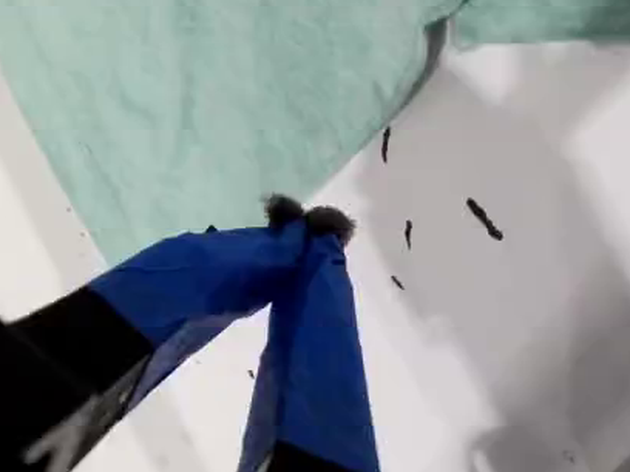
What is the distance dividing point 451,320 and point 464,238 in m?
0.028

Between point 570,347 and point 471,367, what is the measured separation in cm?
3.2

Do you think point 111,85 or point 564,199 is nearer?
point 564,199

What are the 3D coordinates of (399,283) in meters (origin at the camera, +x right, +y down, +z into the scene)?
(0.028, 0.016, 0.257)

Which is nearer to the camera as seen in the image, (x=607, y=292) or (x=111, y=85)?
(x=607, y=292)

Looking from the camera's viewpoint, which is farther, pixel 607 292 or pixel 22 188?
pixel 22 188

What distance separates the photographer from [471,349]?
246 mm

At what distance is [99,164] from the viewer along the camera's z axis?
0.327 meters

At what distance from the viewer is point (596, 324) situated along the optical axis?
22.4 cm

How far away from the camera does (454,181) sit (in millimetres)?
242

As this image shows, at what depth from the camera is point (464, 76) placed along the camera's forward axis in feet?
0.775

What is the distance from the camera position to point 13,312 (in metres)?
0.372

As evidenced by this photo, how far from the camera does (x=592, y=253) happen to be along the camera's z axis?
222 millimetres

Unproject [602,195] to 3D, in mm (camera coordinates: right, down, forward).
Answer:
(81, -11, 218)

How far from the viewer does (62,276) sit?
0.350 meters

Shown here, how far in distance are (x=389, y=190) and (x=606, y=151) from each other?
0.068 m

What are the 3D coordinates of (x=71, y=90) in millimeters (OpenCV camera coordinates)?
(-106, -64, 331)

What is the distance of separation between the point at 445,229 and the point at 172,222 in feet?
0.390

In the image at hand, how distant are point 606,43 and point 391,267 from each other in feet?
0.305

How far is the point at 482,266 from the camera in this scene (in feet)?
0.788

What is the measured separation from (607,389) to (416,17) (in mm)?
127
